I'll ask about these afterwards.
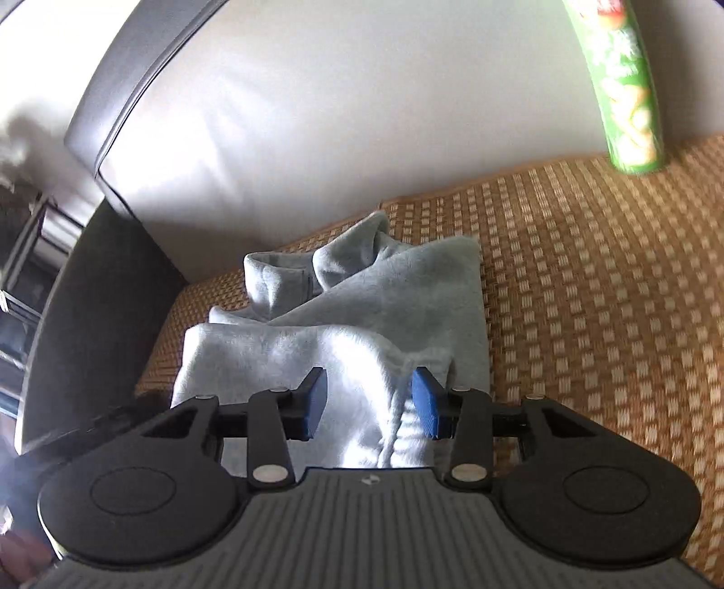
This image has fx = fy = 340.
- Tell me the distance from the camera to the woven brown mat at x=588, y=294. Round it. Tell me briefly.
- Around 19cm.
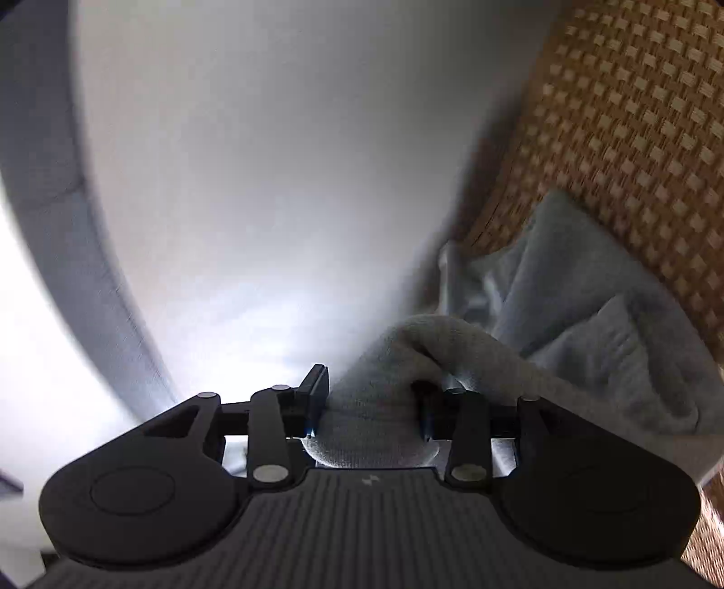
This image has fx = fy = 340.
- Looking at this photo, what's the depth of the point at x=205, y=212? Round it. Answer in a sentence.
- The depth is 24cm.
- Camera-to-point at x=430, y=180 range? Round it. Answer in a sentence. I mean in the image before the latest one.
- I'd estimate 37cm.
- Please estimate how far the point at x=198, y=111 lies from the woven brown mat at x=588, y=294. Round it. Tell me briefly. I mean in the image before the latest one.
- Around 47cm.
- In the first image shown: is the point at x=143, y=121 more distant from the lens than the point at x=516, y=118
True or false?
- true
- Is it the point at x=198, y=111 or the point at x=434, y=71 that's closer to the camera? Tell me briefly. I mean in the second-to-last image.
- Closer: the point at x=434, y=71
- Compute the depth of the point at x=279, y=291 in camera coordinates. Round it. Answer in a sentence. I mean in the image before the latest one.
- It's roughly 32cm from the lens.
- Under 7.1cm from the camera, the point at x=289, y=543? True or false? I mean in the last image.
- true
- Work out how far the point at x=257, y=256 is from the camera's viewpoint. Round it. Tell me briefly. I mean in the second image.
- Looks like 29cm.
